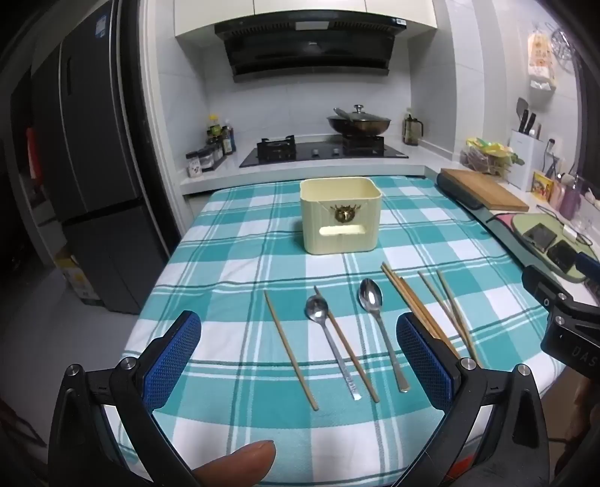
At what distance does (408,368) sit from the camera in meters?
0.262

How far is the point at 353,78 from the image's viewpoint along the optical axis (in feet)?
3.537

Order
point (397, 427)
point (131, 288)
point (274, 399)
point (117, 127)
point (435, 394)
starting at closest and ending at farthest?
point (435, 394) → point (397, 427) → point (274, 399) → point (117, 127) → point (131, 288)

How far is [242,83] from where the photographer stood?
1.087 metres

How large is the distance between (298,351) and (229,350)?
104 millimetres

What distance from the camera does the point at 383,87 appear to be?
3.615 feet

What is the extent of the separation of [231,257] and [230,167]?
0.620 meters

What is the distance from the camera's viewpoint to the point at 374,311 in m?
0.352

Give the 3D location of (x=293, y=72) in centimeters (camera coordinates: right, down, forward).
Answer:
(-2.5, -98.6, 102.7)

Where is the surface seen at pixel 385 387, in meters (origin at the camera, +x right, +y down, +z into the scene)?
(0.114, 0.181, 0.247)

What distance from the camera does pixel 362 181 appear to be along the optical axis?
51.1cm

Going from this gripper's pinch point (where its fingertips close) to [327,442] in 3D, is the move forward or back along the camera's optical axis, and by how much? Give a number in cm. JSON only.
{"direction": "forward", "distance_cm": 6.5}

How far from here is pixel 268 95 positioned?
1143 millimetres

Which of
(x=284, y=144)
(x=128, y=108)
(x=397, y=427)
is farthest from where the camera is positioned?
(x=284, y=144)

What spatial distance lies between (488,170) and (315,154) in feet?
2.654

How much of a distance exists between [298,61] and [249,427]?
1422 mm

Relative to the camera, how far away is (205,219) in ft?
2.236

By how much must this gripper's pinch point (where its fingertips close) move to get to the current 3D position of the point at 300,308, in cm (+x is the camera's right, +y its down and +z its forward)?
(0.4, 6.6, 24.8)

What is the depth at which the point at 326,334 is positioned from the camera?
328mm

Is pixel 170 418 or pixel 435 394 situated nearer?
pixel 435 394

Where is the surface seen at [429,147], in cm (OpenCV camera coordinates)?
(74.2, -56.9, 106.7)

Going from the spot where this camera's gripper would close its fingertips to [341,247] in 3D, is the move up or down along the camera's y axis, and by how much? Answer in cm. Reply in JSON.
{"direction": "up", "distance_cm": 3.6}

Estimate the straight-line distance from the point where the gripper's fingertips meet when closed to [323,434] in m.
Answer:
0.200

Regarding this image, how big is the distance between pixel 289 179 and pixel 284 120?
0.631 meters

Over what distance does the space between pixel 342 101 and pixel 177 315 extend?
137.0 centimetres

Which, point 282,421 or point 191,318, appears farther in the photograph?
point 282,421

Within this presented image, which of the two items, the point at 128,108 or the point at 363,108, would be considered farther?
the point at 363,108
